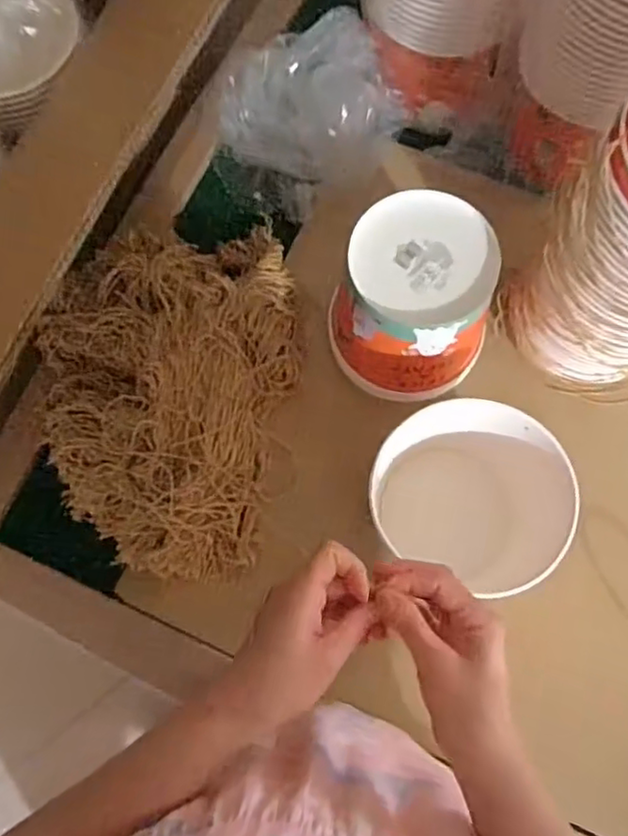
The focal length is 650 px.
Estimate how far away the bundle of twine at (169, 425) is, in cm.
65.9
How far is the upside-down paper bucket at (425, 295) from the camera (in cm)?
61.8
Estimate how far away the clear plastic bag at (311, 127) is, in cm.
72.4
